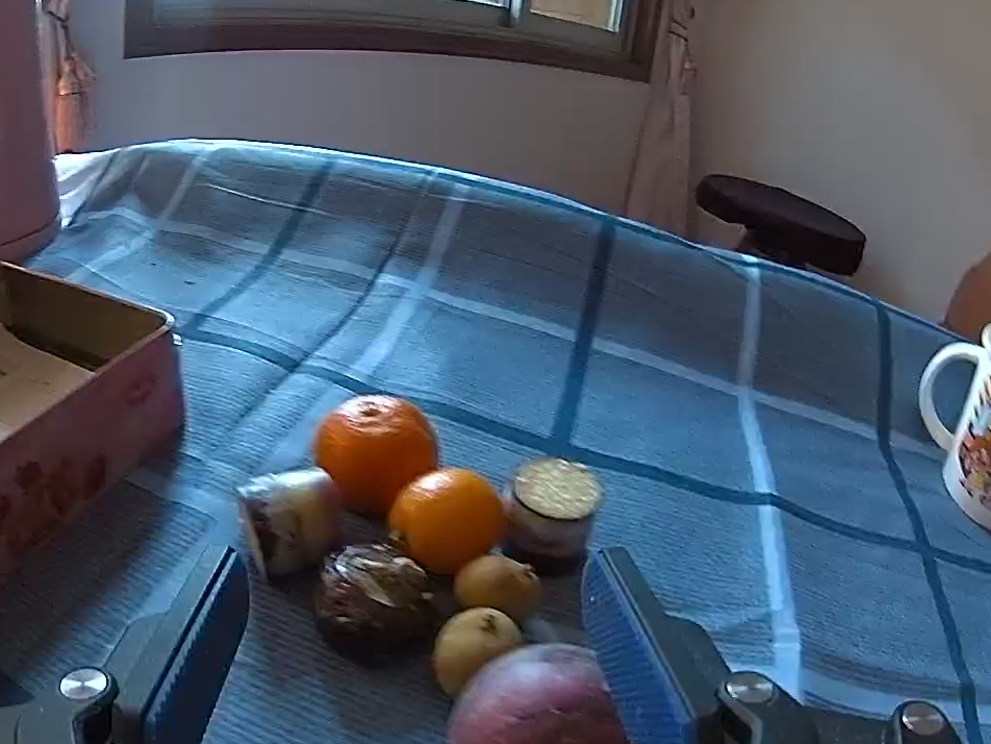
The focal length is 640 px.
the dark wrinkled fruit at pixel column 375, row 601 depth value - 18 cm
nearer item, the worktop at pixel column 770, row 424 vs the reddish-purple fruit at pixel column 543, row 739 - The reddish-purple fruit
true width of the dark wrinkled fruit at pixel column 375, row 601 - 4 cm
